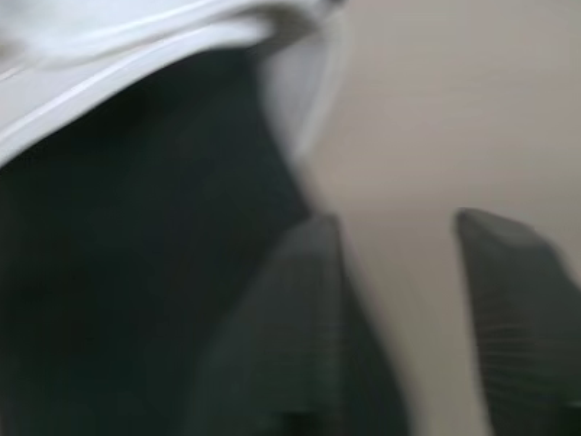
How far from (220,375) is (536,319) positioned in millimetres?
37

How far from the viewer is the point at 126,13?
13.5 cm

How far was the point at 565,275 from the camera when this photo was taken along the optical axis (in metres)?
0.07

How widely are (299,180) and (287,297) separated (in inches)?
3.57

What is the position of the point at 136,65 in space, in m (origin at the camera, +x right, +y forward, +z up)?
(-0.035, 0.135, 0.035)

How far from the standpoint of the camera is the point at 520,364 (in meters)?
0.07

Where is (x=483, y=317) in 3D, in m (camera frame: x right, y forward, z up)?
(0.027, 0.077, -0.014)

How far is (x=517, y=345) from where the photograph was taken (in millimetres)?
66

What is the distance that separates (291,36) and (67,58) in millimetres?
70

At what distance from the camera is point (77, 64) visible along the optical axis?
13.1 cm

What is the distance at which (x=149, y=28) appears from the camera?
5.32 inches

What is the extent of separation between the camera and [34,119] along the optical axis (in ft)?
0.42

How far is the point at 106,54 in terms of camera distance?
13.3 centimetres

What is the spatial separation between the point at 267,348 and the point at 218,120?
0.353ft

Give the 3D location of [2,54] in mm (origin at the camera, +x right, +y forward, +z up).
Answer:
(-62, 130, 36)

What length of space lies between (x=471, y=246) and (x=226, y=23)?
3.73 inches

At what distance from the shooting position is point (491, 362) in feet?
0.24

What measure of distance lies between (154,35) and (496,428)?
111 mm

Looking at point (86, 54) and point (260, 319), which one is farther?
point (86, 54)
